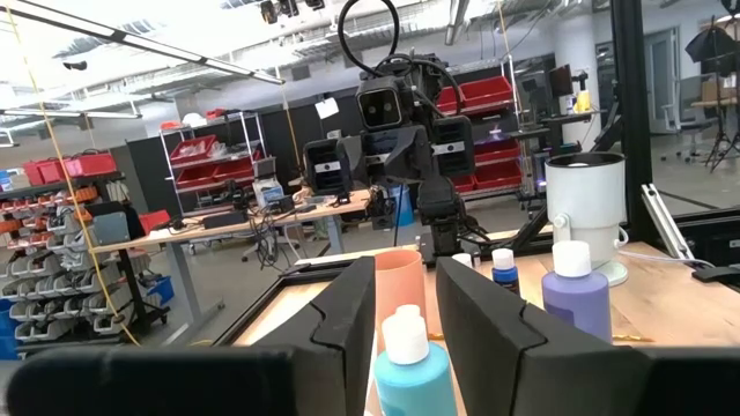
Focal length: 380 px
Provide the 3D position vector of the blue bottle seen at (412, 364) in the camera's frame, axes x right, y down, z forward, in metres.
(0.024, 0.094, 0.230)
